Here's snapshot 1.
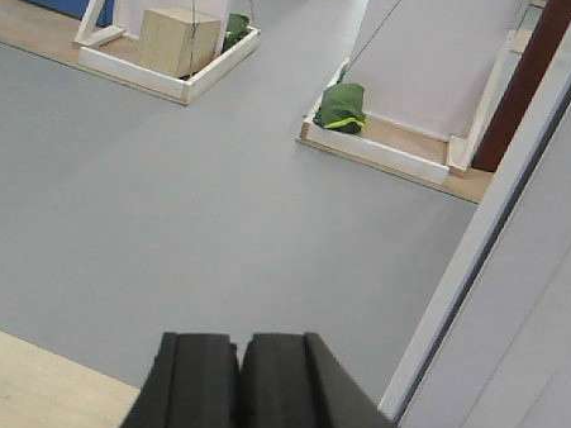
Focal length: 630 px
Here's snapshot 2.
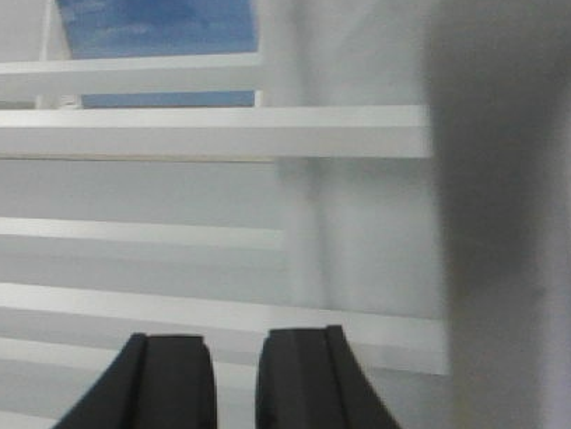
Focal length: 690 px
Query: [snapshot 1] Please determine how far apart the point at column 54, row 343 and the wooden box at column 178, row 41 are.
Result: Around 1.61 m.
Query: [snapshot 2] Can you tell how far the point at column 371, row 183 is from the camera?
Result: Around 0.19 m.
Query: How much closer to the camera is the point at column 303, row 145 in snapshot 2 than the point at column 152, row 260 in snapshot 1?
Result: 1.53 m.
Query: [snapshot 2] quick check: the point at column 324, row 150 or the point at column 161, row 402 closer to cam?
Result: The point at column 161, row 402.
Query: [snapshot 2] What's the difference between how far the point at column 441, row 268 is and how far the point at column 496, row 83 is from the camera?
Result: Around 0.03 m.
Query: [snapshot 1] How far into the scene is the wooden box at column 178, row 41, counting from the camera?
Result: Around 2.62 m.
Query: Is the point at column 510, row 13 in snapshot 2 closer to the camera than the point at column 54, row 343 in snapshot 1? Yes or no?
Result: Yes.
